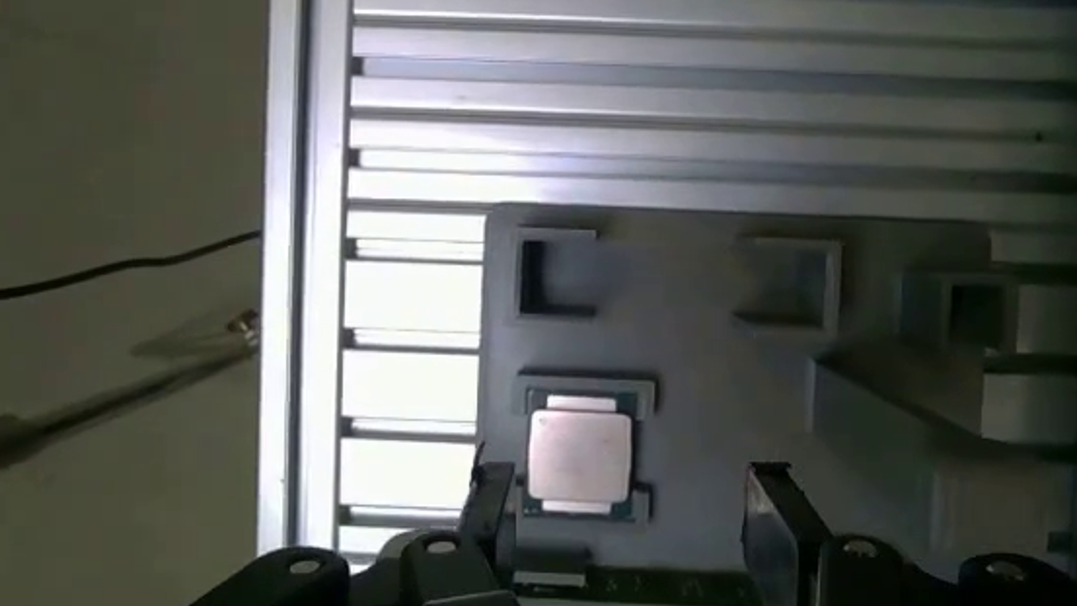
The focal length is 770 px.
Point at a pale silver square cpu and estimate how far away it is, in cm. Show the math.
Location: (577, 449)
Edge pixels: (528, 461), (630, 461)
Span in the image = 630 − 528 = 102 px
Real span ≈ 4.2 cm
Depth = focal length × real span ÷ span in the image = 770 × 4.2 ÷ 102 = 31.7 cm
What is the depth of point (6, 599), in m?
1.231
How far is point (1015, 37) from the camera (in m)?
0.329
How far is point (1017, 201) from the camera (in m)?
0.332
